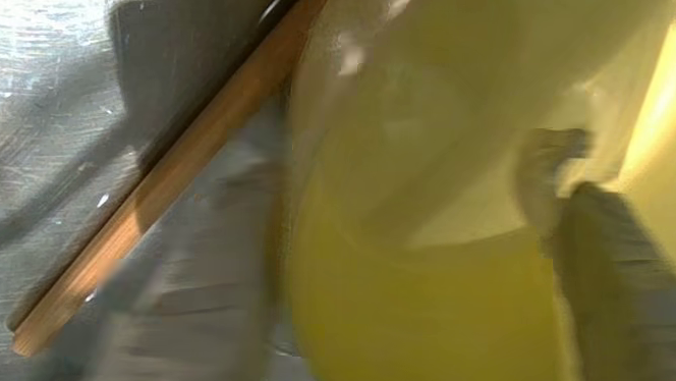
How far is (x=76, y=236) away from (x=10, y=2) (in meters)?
0.054

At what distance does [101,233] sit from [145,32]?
50mm

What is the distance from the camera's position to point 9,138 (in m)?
0.134

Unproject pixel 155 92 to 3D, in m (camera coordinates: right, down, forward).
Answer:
(-0.037, -0.020, 0.135)

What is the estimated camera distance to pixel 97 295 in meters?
0.161

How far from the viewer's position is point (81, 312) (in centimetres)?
16.3

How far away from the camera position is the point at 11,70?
0.127 m

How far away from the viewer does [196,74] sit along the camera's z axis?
5.31 inches

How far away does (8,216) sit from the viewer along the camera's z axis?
0.145m

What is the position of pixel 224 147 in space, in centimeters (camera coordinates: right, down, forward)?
(-2.4, -0.9, 14.3)

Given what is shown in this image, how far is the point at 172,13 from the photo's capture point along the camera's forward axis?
0.127 metres

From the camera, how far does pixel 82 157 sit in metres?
0.140

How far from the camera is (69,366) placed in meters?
0.172

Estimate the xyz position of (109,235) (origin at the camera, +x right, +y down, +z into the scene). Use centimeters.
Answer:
(-5.2, 1.1, 15.2)
